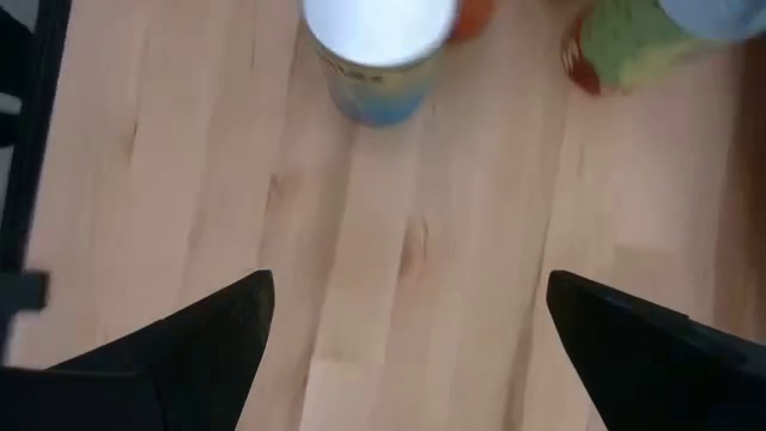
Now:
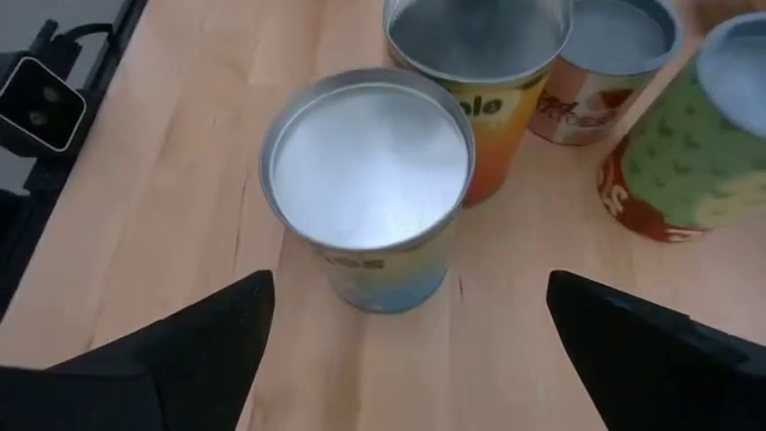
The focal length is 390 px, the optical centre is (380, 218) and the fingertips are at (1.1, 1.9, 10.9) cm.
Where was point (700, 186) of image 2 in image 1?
[627, 52]
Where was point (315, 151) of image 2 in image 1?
out of view
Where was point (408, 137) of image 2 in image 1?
out of view
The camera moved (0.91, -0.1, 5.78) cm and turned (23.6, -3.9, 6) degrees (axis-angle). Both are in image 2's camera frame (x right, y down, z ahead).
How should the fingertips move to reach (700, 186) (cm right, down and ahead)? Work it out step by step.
Same point in image 1: (627, 52)
Lens distortion: small
Without the rotation = (627, 52) rotated by (-23.6, 3.9, -6) degrees = (630, 194)
Parallax in x = 630 - 700 = -70 px
Pixels from centre = 630 - 380 = 250 px
Depth = (focal length * move right - pixels from centre * move ahead) / parallax = (390 * 0.91 - 250 * 5.78) / (-70) = (354.9 - 1445) / (-70) = -1090.1 / (-70) = 15.6 cm
Right of the camera ≈ 13.1 cm
Down from the camera ≈ -1.3 cm
From the fingertips = (right, down, depth) - fingertips = (13.1, -1.3, 15.6) - (1.1, 1.9, 10.9) = (12.0, -3.2, 4.7) cm
Between the fingers? no
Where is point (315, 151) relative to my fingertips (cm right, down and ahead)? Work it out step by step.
Same point in image 1: out of view, so can't triangulate
Depth ≈ 12.8 cm
Right of the camera = (x - centre x) * depth / focal length = (315 - 380) * 12.8 / 390 = -2.1 cm
Down from the camera = (y - centre y) * depth / focal length = (151 - 218) * 12.8 / 390 = -2.2 cm
From the fingertips = (right, down, depth) - fingertips = (-2.1, -2.2, 12.8) - (1.1, 1.9, 10.9) = (-3.2, -4.1, 1.9) cm
Between the fingers? no
